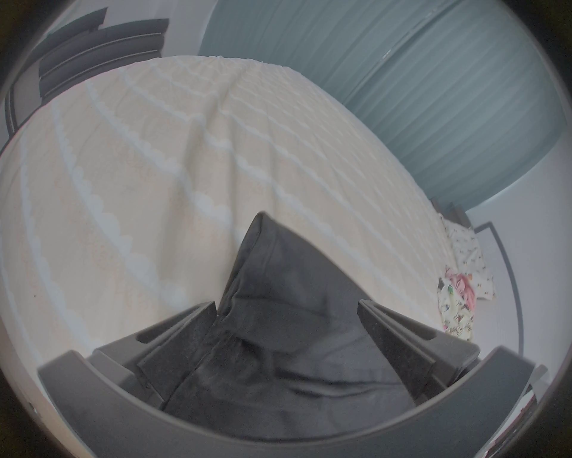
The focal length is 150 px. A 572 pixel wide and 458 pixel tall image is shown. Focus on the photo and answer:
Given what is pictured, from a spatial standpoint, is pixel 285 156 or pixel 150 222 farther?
pixel 285 156

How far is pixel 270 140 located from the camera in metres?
0.23

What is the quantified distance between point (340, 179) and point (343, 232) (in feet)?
0.40

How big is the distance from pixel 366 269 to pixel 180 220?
9.39 inches

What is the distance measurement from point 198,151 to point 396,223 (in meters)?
0.43

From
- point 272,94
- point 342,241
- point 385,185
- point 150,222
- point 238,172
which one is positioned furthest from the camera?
point 385,185

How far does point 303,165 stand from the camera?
0.780ft

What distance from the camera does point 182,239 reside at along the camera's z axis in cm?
11.2

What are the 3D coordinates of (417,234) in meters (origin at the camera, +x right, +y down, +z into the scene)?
(0.426, 0.016, 0.405)

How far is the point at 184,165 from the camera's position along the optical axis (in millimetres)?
129

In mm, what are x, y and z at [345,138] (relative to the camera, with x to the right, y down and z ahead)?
(193, -290, 431)

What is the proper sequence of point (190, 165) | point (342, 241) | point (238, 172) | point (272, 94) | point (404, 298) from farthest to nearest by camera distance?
point (272, 94) → point (404, 298) → point (342, 241) → point (238, 172) → point (190, 165)

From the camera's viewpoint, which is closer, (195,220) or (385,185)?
(195,220)

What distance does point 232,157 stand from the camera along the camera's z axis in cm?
17.2

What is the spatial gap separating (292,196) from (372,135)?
886 millimetres

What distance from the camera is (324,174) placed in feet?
0.85

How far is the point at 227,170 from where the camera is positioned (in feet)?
0.53

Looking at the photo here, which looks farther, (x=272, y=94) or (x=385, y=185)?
(x=385, y=185)

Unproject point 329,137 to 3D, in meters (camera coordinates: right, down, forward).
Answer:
(0.117, -0.240, 0.361)

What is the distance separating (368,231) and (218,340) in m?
0.26

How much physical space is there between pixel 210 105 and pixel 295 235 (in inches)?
9.27

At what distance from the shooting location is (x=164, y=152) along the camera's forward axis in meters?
0.13

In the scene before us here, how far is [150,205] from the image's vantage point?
106 millimetres
